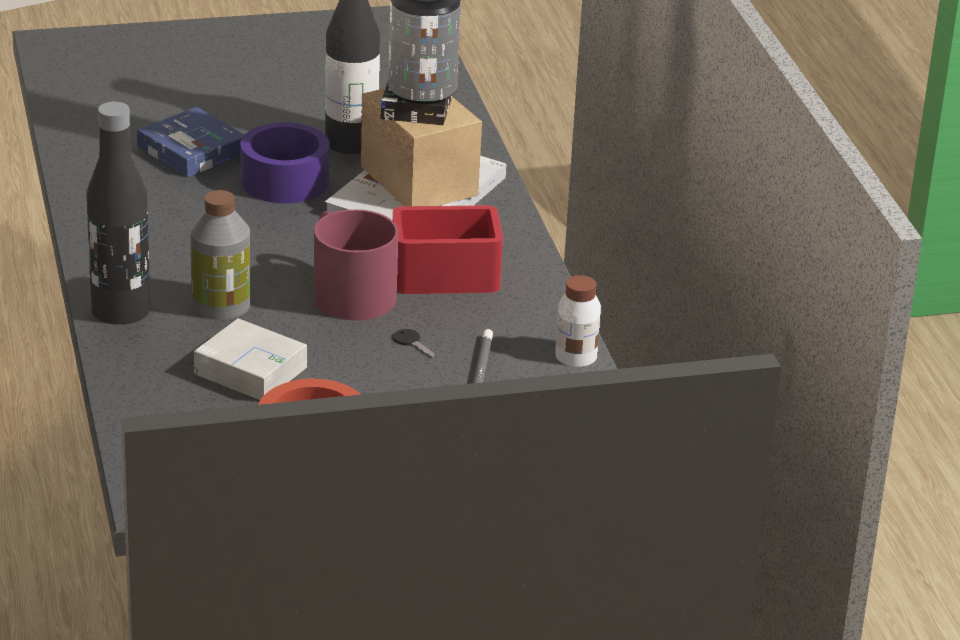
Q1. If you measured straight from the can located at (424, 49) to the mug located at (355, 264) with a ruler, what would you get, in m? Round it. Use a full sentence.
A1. A straight line from the can located at (424, 49) to the mug located at (355, 264) would be 0.3 m long.

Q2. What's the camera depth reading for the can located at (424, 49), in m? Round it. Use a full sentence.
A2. From the viewpoint of this photo, the can located at (424, 49) is 2.8 m away.

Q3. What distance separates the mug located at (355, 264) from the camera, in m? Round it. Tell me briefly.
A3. The depth of the mug located at (355, 264) is 2.7 m.

